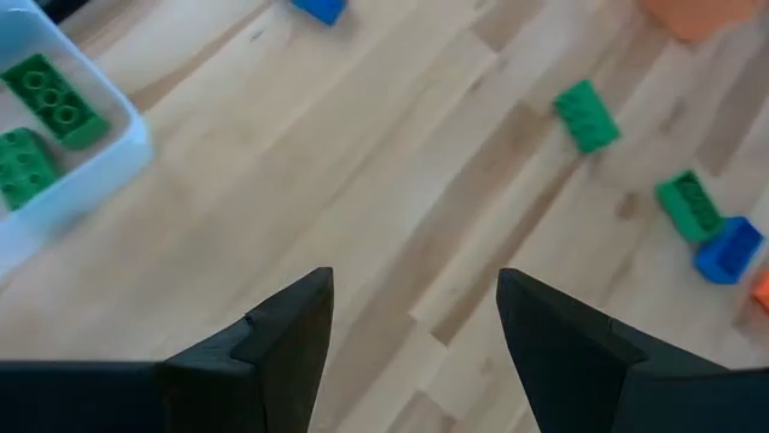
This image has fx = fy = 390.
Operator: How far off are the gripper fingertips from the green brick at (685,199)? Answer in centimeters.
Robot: Approximately 38.3 centimetres
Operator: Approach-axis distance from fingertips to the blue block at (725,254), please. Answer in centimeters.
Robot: Approximately 24.1 centimetres
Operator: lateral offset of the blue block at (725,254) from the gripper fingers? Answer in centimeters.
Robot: Right by 31.4 centimetres
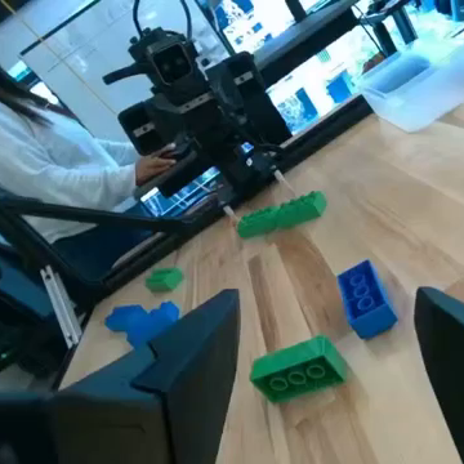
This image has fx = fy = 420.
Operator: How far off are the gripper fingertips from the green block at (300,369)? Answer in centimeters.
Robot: Approximately 20.5 centimetres
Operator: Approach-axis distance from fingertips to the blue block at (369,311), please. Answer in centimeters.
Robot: Approximately 17.4 centimetres
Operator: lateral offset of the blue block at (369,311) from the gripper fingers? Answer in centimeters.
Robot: Right by 4.5 centimetres
